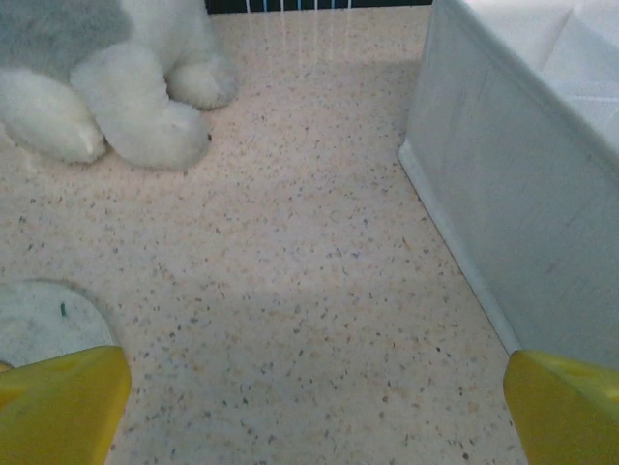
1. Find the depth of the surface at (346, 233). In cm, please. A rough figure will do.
Looks like 23 cm.
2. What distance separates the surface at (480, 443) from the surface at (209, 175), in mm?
I get 214 mm.
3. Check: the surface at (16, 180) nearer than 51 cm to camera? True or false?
True.
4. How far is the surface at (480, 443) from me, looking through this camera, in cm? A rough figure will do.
16 cm from the camera.
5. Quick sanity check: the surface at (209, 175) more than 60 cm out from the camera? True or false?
False.
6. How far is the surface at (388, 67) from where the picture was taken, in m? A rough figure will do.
It's about 0.34 m away.
